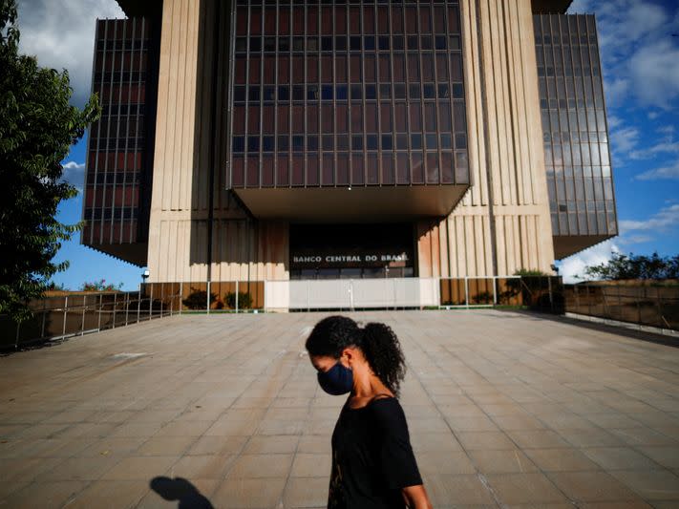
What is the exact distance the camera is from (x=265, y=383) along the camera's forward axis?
737cm

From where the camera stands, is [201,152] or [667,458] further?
[201,152]

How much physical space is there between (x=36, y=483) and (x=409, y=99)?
26519 mm

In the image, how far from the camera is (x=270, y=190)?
24.9 meters

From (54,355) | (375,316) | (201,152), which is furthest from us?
(201,152)

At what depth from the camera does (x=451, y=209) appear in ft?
96.5

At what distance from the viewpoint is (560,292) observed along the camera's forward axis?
18.9 metres

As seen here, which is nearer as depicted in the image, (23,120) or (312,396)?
(312,396)

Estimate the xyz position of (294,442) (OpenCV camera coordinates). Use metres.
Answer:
(-0.55, 2.32, 4.64)

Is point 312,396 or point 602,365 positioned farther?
point 602,365

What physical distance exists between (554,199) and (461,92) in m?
17.4

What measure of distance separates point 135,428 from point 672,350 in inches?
465

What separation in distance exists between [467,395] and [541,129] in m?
31.2

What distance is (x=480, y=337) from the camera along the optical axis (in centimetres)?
1204

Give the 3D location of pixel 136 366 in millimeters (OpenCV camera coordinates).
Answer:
(-4761, 2620, 8870)

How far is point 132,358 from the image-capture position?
9.72 metres

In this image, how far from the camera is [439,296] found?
85.9ft

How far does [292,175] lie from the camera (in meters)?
25.0

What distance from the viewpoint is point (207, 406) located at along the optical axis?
19.8ft

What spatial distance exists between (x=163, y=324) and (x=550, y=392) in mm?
15719

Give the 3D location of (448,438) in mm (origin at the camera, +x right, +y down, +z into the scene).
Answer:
(1356, 2291, 4655)

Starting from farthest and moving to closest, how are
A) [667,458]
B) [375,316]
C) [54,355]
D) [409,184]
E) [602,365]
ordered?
[409,184]
[375,316]
[54,355]
[602,365]
[667,458]

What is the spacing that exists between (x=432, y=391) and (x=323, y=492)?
12.0 ft
